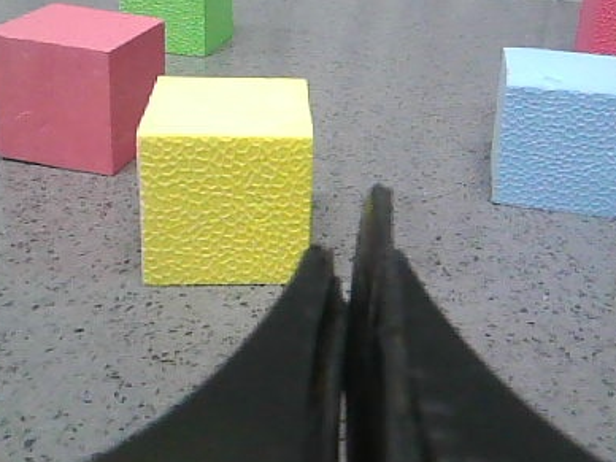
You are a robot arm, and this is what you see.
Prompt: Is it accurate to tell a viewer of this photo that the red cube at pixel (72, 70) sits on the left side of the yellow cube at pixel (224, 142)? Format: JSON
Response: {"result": "yes"}

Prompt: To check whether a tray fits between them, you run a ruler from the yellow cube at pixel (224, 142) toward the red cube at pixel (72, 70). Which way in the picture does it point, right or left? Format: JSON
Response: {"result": "left"}

